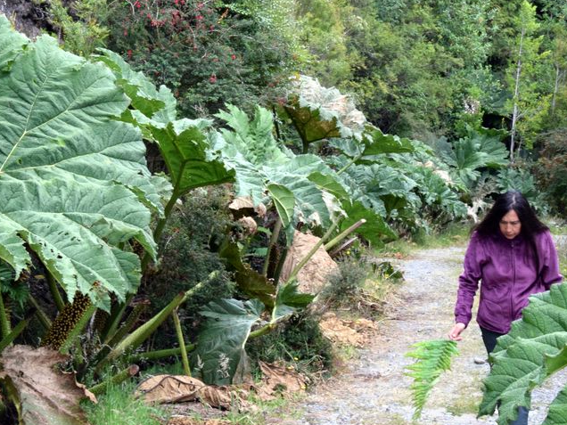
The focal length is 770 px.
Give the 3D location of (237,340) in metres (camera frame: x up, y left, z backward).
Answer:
(-0.79, 0.28, -4.71)

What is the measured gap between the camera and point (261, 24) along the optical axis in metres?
9.11

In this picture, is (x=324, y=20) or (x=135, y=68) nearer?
(x=135, y=68)

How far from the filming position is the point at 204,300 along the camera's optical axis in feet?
16.4

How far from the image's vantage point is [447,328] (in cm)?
689

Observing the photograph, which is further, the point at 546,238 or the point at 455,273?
the point at 455,273

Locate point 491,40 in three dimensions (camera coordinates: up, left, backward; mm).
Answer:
(5224, -6299, -23725)

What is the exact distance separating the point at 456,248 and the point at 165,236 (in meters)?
8.00

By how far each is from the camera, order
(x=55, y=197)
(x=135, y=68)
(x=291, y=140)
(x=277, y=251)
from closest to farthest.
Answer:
(x=55, y=197) → (x=277, y=251) → (x=135, y=68) → (x=291, y=140)

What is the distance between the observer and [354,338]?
6411mm

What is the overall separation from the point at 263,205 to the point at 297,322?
4.06 feet

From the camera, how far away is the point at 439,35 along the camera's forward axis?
22.1 meters

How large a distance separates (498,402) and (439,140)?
1531 cm

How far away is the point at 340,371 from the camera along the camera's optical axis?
5612 millimetres

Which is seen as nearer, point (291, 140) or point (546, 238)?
point (546, 238)

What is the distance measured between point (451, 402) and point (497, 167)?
43.1 feet

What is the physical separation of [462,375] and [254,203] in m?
2.54

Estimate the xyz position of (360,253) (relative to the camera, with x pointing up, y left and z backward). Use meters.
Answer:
(-0.49, -0.93, -9.32)

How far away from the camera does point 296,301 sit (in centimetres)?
491

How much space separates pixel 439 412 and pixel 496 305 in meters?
1.09

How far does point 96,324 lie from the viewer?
4.27m

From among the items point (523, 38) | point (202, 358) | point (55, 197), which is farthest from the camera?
point (523, 38)

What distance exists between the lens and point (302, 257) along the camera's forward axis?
6.13m
